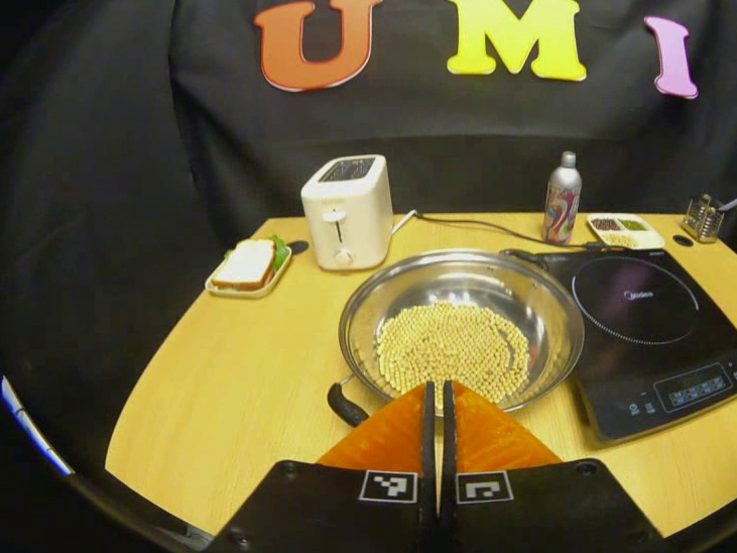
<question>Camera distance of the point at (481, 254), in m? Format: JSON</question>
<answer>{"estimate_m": 0.390}</answer>
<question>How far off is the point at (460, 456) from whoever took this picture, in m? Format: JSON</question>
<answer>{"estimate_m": 0.086}</answer>
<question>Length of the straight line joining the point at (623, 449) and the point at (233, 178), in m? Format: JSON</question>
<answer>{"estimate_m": 0.920}</answer>
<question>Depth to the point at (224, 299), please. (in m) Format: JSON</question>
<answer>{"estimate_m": 0.509}</answer>
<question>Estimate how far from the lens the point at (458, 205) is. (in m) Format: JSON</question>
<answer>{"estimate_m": 0.739}</answer>
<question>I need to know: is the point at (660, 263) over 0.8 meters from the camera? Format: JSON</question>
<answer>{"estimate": false}</answer>
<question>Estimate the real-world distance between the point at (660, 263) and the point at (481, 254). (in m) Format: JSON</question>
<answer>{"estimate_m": 0.298}</answer>
